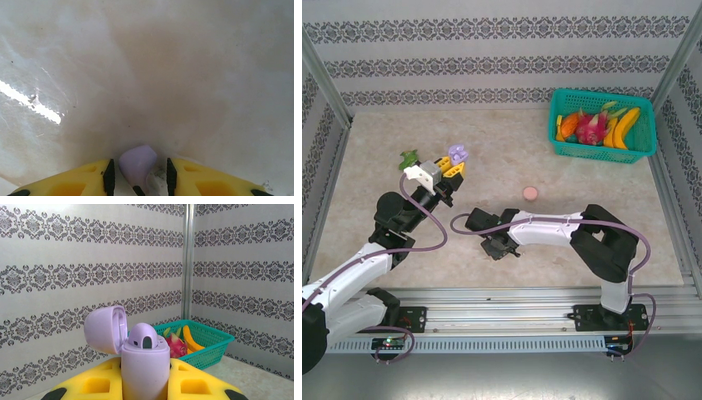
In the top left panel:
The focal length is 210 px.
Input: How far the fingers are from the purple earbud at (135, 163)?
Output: 0.7 cm.
